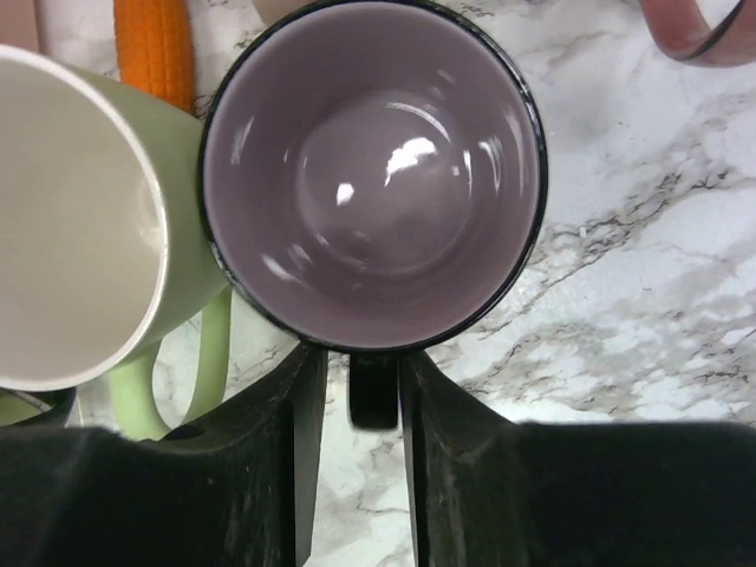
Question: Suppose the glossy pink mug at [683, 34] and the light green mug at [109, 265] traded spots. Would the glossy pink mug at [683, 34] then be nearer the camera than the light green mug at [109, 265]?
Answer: no

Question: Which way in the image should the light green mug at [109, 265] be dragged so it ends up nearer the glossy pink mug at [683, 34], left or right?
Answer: right

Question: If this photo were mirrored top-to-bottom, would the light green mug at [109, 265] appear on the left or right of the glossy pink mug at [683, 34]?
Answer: left

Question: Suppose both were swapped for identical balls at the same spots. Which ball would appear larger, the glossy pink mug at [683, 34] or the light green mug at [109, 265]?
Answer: the glossy pink mug

